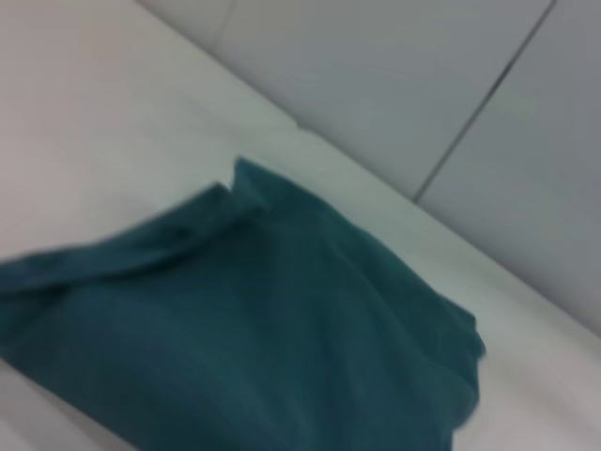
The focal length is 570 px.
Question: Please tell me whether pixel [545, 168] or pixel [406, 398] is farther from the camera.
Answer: pixel [545, 168]

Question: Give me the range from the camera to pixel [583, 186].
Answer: approximately 66.7 cm

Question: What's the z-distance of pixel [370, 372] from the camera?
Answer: approximately 28.2 cm

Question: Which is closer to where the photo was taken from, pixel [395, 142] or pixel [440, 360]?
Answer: pixel [440, 360]

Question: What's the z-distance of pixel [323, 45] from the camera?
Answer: approximately 79.6 cm

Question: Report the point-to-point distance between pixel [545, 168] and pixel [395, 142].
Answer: approximately 18.7 cm

